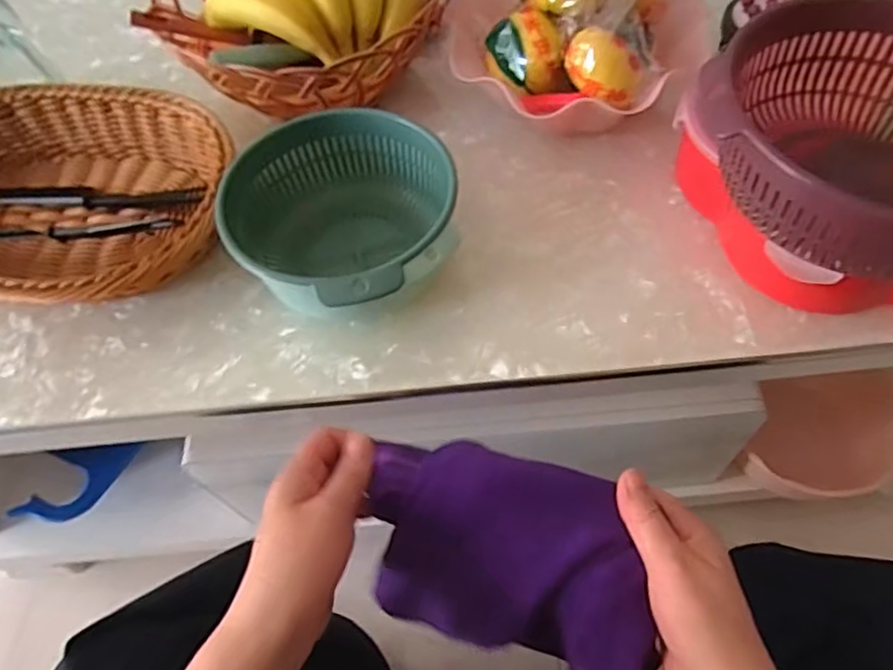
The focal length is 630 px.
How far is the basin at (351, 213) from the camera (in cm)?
46.2
